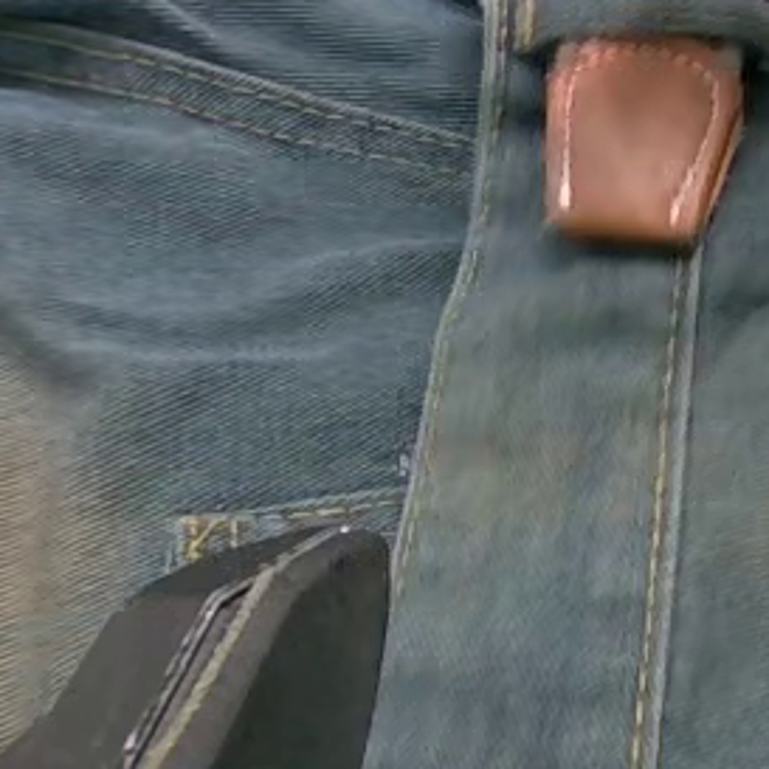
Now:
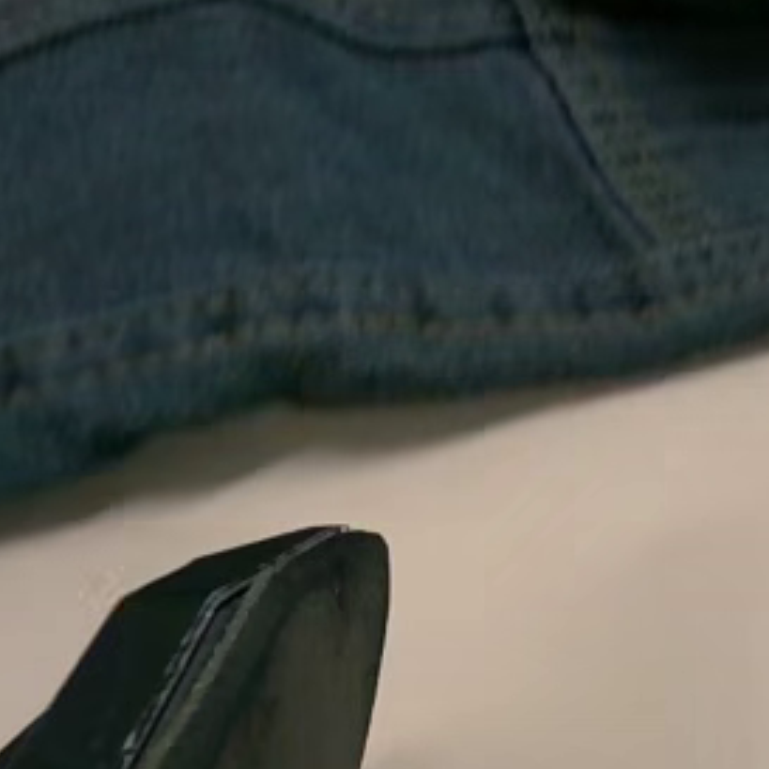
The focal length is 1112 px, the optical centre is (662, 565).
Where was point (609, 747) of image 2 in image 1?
out of view
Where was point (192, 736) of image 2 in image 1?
on the gripper
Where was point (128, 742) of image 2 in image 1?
on the gripper
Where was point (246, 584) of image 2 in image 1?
on the gripper
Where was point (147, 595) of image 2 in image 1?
on the gripper
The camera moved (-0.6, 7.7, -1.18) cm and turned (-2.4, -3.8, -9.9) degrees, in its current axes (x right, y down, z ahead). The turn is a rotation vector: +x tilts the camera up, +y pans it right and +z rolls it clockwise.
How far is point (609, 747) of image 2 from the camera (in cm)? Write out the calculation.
Match in image 1: out of view, so can't triangulate
Depth ≈ 13.2 cm
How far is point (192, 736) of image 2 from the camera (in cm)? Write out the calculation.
Match in image 1: it moves with the camera, so can't triangulate
Depth ≈ 6.2 cm
